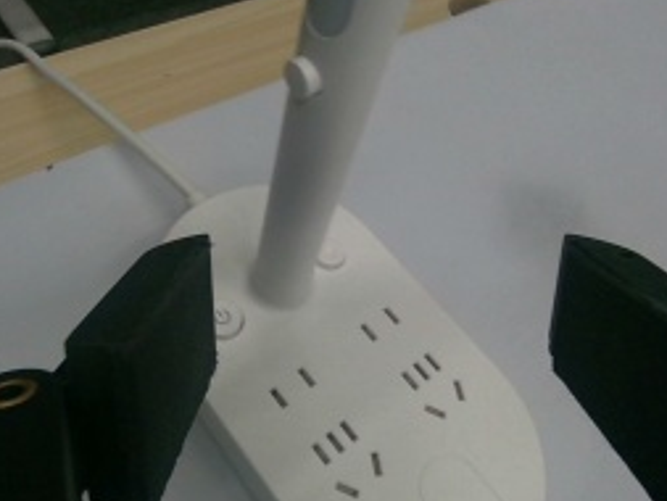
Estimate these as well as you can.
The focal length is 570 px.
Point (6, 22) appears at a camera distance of 123.1 centimeters.
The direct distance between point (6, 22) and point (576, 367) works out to 146.0 centimeters.
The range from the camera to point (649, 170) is 35.6 centimeters.
